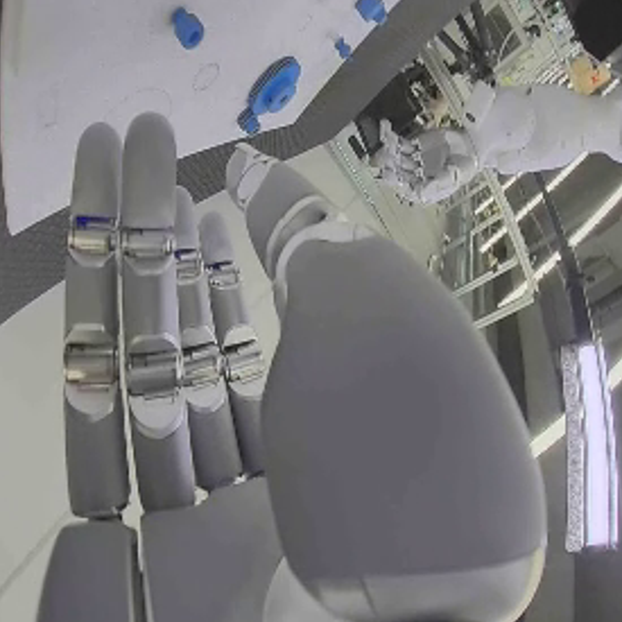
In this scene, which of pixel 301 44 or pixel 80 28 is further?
pixel 301 44

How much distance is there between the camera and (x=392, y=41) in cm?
42.7

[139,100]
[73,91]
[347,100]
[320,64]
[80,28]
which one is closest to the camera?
[80,28]

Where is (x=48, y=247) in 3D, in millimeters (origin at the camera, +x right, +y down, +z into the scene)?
(-258, -47, 231)

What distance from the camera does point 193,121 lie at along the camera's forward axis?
0.243 m

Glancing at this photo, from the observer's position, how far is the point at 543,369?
2.042m

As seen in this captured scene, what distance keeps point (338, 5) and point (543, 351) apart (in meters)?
2.741

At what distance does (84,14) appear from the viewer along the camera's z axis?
8.6cm

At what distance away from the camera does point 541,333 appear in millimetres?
2229

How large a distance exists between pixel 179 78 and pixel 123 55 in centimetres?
6.1

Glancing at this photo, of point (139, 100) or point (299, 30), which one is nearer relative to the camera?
point (139, 100)

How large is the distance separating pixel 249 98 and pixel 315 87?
0.145 m

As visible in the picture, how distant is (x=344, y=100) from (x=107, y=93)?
51.8 centimetres

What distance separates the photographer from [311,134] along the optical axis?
61.3cm

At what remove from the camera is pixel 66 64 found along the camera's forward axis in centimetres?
9.9

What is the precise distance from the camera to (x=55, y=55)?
0.090 meters

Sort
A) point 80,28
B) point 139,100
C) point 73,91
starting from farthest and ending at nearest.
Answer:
point 139,100 → point 73,91 → point 80,28

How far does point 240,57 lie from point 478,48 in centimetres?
74.8

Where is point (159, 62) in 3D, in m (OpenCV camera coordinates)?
(-0.094, -0.124, 0.151)

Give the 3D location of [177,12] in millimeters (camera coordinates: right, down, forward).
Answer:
(-69, -125, 120)

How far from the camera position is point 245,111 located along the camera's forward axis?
0.296 meters
